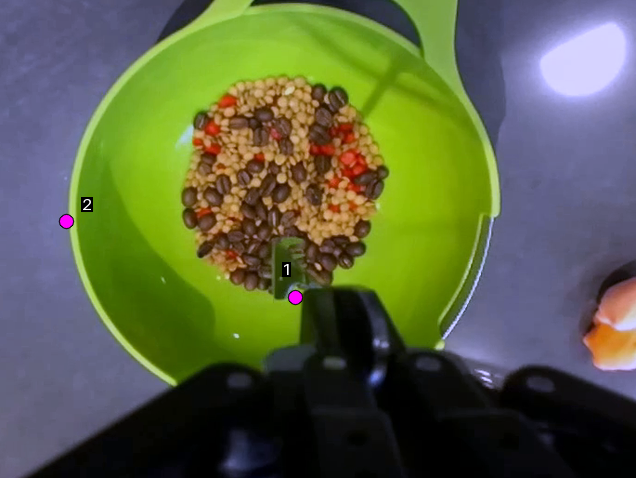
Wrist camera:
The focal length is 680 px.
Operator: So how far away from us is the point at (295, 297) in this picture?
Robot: 0.390 m
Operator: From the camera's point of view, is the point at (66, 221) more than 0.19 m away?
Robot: Yes
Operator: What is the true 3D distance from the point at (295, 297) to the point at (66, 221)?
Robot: 0.143 m
